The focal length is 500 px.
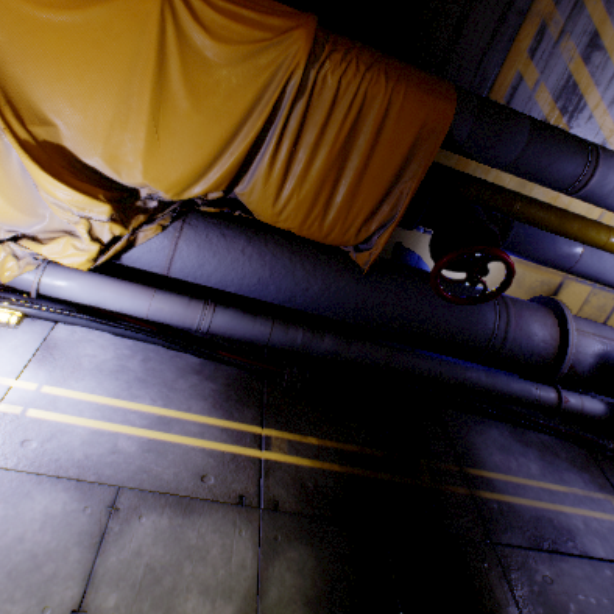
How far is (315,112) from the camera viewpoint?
11.5 ft

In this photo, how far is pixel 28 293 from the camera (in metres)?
3.68

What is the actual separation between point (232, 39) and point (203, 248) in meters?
1.60

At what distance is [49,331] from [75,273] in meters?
0.42

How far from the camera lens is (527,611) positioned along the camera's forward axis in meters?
3.00

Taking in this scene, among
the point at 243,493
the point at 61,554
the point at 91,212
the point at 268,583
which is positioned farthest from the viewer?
the point at 91,212

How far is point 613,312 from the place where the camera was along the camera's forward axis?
615 cm

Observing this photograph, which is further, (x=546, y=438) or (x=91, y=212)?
(x=546, y=438)

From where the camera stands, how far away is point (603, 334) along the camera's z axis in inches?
196

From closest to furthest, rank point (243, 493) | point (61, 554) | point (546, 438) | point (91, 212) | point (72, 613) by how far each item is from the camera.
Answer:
point (72, 613), point (61, 554), point (243, 493), point (91, 212), point (546, 438)

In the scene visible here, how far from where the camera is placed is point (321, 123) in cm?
353

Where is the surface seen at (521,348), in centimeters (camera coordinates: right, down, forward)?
(205, 37, 472)

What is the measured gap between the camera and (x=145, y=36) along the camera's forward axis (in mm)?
3114

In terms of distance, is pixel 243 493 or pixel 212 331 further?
pixel 212 331

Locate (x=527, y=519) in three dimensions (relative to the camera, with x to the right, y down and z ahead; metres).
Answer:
(1.54, 1.43, 3.59)

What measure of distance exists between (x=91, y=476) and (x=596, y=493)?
12.1 feet

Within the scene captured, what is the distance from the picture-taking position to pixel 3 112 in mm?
3115

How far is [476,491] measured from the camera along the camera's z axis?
366cm

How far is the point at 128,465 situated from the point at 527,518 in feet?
8.70

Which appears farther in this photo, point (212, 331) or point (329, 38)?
point (212, 331)

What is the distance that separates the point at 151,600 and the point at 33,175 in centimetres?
254

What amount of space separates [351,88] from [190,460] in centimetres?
265

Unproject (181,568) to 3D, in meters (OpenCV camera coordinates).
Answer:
(-0.57, 1.19, 2.60)
